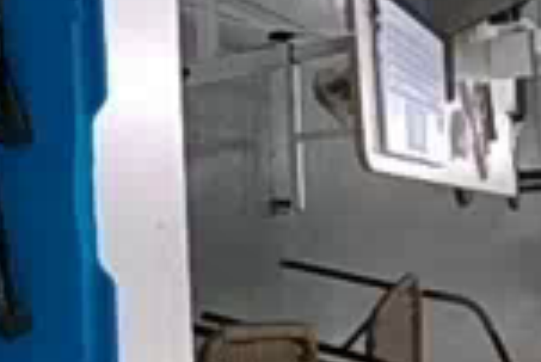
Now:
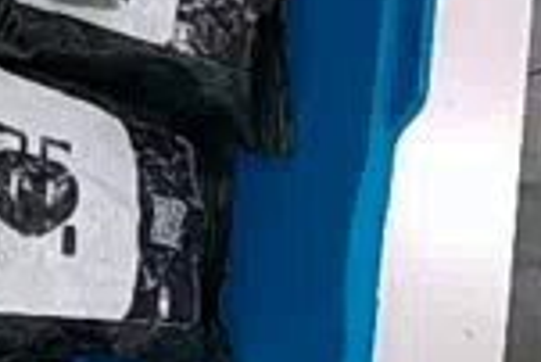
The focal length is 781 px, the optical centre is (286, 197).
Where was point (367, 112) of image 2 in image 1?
[72, 112]
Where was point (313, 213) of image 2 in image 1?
[48, 171]
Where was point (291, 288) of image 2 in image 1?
[41, 219]
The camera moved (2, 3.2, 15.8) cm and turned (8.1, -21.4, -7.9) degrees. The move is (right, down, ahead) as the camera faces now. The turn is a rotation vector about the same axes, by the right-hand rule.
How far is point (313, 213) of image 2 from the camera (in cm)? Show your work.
In image 1: (48, 171)
Lens distortion: small
Corrected for the turn = (48, 171) rotated by (-8.1, 21.4, 7.9) degrees = (344, 270)
Shift in y = 270 − 213 = 57 px
Pixels from centre = 270 − 197 = 73 px
Depth = (focal length × move down − pixels from centre × move ahead) ÷ shift = (781 × 3.2 − 73 × 15.8) ÷ 57 = (2499.2 − 1153.4) ÷ 57 = 1345.8 ÷ 57 = 23.6 cm
